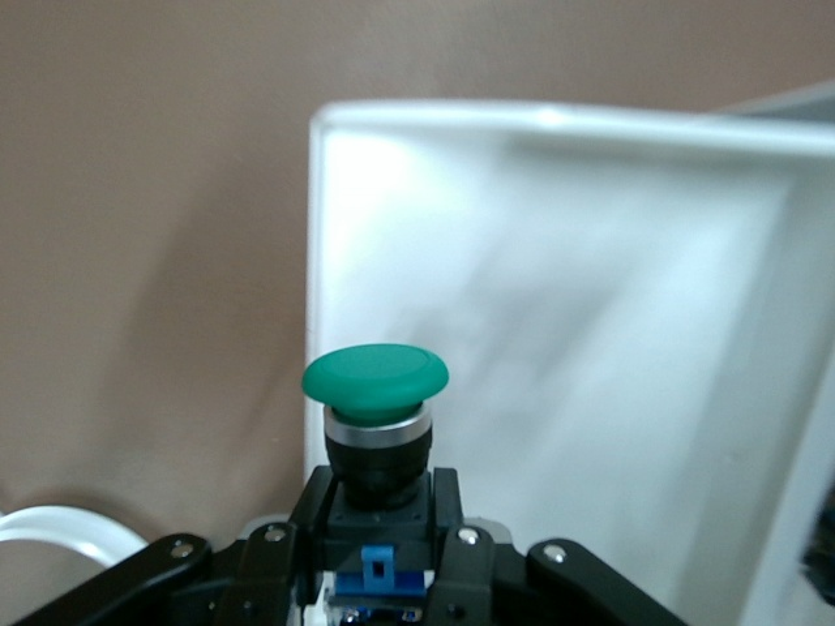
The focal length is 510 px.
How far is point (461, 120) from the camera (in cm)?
26.0
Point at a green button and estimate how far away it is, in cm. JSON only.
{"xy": [375, 384], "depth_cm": 12.6}
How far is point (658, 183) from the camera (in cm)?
26.4
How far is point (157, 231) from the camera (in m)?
0.30
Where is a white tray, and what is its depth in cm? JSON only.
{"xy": [616, 274], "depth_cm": 26.8}
